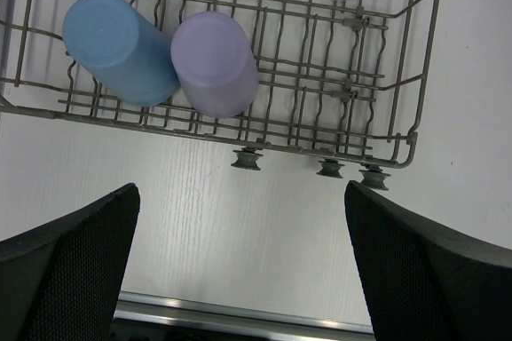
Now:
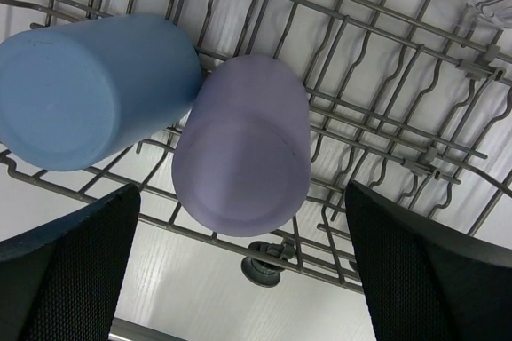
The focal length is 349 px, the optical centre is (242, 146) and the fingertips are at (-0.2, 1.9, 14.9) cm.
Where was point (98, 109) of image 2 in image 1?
[127, 28]
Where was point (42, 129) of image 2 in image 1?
[95, 43]
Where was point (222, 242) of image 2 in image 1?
[218, 138]
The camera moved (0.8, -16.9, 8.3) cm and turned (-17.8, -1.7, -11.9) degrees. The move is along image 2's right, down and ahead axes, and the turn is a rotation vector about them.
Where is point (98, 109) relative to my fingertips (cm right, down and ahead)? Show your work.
Match in image 1: (127, 28)
Lens distortion: small
With the camera's turn undone = (127, 28) rotated by (17.8, 1.7, 11.9) degrees = (162, -136)
Disparity in y = -136 - 109 = -245 px
Pixels from centre = -136 - 146 = -282 px
Depth = (focal length · move down - pixels from centre · move ahead) / disparity = (349 · (-16.9) - (-282) · 8.3) / (-245) = (-5898.1 - (-2340.6)) / (-245) = -3557.5 / (-245) = 14.5 cm
Right of the camera = (x - centre x) · depth / focal length = (98 - 242) · 14.5 / 349 = -6.0 cm
Down from the camera = (y - centre y) · depth / focal length = (109 - 146) · 14.5 / 349 = -1.5 cm
Offset = (right, down, depth) - fingertips = (-6.0, -1.5, 14.5) - (-0.2, 1.9, 14.9) = (-5.8, -3.4, -0.4) cm
Would the fingertips close on that exact spot? no
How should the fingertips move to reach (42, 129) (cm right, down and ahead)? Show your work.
Match in image 1: (95, 43)
Lens distortion: small
With the camera's turn undone = (95, 43) rotated by (17.8, 1.7, 11.9) degrees = (123, -123)
Disparity in y = -123 - 129 = -252 px
Pixels from centre = -123 - 146 = -269 px
Depth = (focal length · move down - pixels from centre · move ahead) / disparity = (349 · (-16.9) - (-269) · 8.3) / (-252) = (-5898.1 - (-2232.7)) / (-252) = -3665.4 / (-252) = 14.5 cm
Right of the camera = (x - centre x) · depth / focal length = (42 - 242) · 14.5 / 349 = -8.3 cm
Down from the camera = (y - centre y) · depth / focal length = (129 - 146) · 14.5 / 349 = -0.7 cm
Offset = (right, down, depth) - fingertips = (-8.3, -0.7, 14.5) - (-0.2, 1.9, 14.9) = (-8.1, -2.6, -0.4) cm
Would the fingertips close on that exact spot? no
